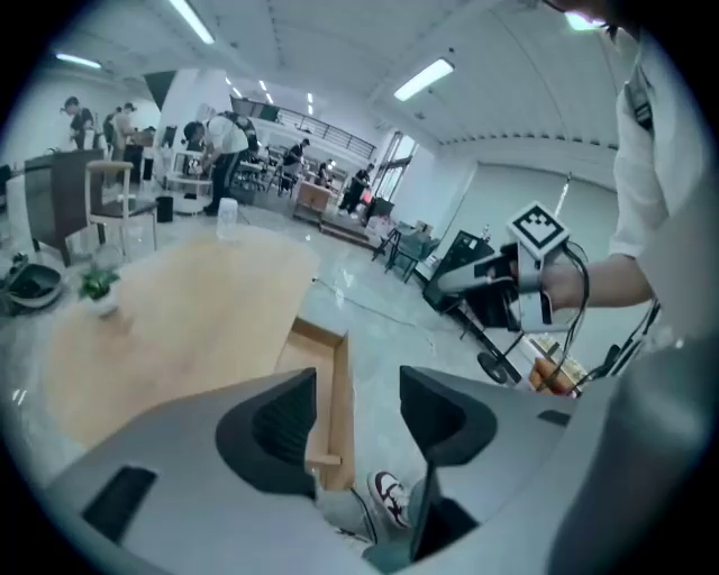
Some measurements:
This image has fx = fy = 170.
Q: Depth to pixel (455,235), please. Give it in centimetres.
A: about 290.2 centimetres
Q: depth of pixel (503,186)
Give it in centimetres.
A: about 205.6 centimetres
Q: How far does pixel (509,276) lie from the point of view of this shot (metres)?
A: about 0.176 metres
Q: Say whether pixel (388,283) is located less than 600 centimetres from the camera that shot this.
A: yes
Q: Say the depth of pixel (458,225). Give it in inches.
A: about 112.1 inches
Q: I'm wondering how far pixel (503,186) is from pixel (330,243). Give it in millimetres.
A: about 3082 millimetres
